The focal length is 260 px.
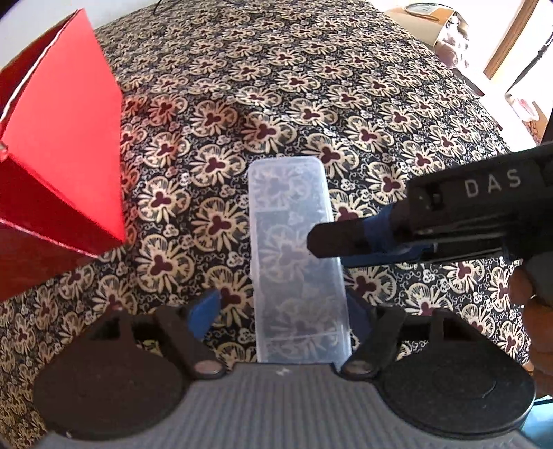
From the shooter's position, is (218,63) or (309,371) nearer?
(309,371)

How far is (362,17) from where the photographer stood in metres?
0.31

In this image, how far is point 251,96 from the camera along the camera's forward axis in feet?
0.73

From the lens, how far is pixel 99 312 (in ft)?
0.48

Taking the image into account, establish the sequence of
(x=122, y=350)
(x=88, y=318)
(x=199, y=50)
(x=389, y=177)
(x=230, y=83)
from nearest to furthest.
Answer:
(x=122, y=350)
(x=88, y=318)
(x=389, y=177)
(x=230, y=83)
(x=199, y=50)

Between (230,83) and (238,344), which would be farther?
(230,83)

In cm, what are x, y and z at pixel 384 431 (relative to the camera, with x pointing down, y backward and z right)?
(4.2, -3.8, 2.1)

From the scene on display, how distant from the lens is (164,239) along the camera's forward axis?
6.70 inches

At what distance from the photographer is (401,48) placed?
279mm

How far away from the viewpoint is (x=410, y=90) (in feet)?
0.79

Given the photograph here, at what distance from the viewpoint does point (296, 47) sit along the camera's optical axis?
0.839ft

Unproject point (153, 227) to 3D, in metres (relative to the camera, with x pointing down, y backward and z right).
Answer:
(-0.001, -0.172, -0.096)

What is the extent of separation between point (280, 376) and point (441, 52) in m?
0.66

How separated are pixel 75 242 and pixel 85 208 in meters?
0.03

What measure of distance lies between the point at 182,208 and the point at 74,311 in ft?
0.42

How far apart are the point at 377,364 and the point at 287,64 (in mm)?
287

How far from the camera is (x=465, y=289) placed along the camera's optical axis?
16.5 cm

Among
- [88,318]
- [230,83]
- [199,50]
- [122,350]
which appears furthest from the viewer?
[199,50]

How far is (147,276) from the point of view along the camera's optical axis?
0.522 ft

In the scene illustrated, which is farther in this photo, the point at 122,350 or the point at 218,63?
the point at 218,63

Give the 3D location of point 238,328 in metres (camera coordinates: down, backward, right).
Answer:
(0.063, -0.153, -0.029)

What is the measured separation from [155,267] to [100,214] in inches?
2.12

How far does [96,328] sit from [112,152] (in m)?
0.17
